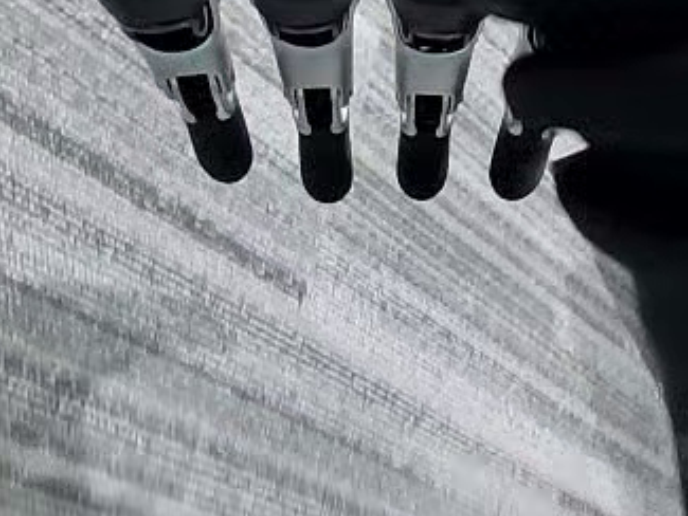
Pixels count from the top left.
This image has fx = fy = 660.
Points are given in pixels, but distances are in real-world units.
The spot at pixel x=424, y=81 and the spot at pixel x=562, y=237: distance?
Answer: 419 millimeters
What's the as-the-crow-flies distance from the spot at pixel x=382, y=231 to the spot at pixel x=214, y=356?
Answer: 152 millimeters
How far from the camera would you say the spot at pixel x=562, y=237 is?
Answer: 551 millimeters
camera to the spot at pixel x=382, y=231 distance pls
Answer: 401 millimeters
